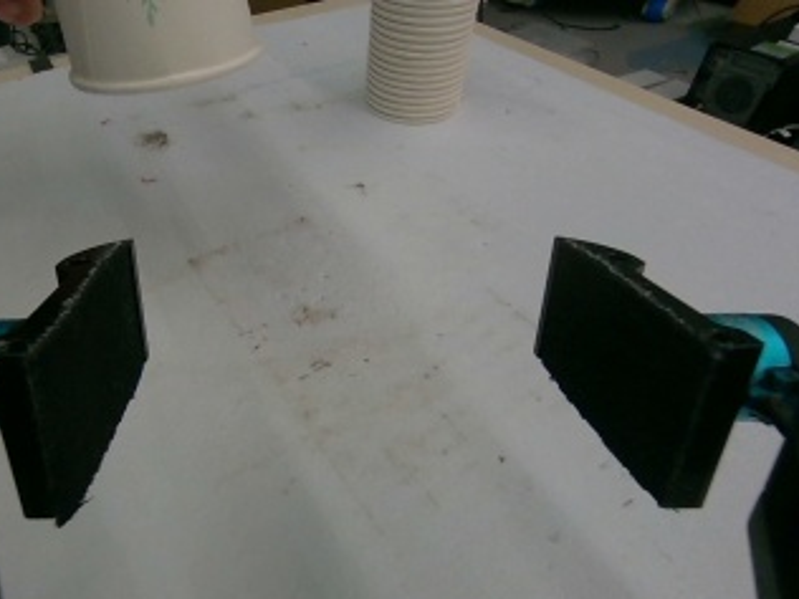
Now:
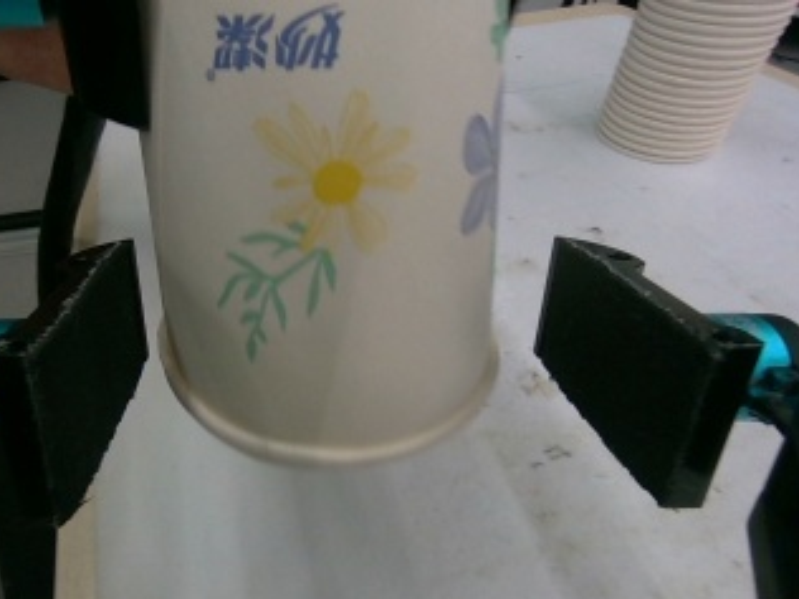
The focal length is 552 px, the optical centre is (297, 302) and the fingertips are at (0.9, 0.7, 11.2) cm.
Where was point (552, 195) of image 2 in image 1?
[327, 161]
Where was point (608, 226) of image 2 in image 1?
[370, 180]
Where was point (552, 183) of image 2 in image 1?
[327, 150]
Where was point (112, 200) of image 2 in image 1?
out of view
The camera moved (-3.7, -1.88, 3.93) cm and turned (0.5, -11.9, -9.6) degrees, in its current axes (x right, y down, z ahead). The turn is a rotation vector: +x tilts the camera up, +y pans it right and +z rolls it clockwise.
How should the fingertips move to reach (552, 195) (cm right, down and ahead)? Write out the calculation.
Same point in image 1: (327, 161)
Lens distortion: small
Without the rotation = (327, 161) rotated by (-0.5, 11.9, 9.6) degrees = (468, 178)
Parallax in x = 468 - 552 = -84 px
Pixels from centre = 468 - 297 = 171 px
Depth = (focal length * move right - pixels from centre * move ahead) / parallax = (552 * (-3.7) - 171 * 3.93) / (-84) = (-2042.4 - 672.03) / (-84) = -2714.43 / (-84) = 32.3 cm
Right of the camera = (x - centre x) * depth / focal length = (552 - 297) * 32.3 / 552 = 14.9 cm
Down from the camera = (y - centre y) * depth / focal length = (195 - 302) * 32.3 / 552 = -6.3 cm
From the fingertips = (right, down, depth) - fingertips = (14.9, -6.3, 32.3) - (0.9, 0.7, 11.2) = (14.0, -7.0, 21.1) cm
Between the fingers? no
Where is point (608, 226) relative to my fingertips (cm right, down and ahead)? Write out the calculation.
Same point in image 1: (370, 180)
Lens distortion: small
Without the rotation = (370, 180) rotated by (-0.5, 11.9, 9.6) degrees = (511, 203)
Parallax in x = 511 - 608 = -97 px
Pixels from centre = 511 - 297 = 214 px
Depth = (focal length * move right - pixels from centre * move ahead) / parallax = (552 * (-3.7) - 214 * 3.93) / (-97) = (-2042.4 - 841.02) / (-97) = -2883.42 / (-97) = 29.7 cm
Right of the camera = (x - centre x) * depth / focal length = (608 - 297) * 29.7 / 552 = 16.7 cm
Down from the camera = (y - centre y) * depth / focal length = (226 - 302) * 29.7 / 552 = -4.1 cm
From the fingertips = (right, down, depth) - fingertips = (16.7, -4.1, 29.7) - (0.9, 0.7, 11.2) = (15.8, -4.8, 18.5) cm
Between the fingers? no
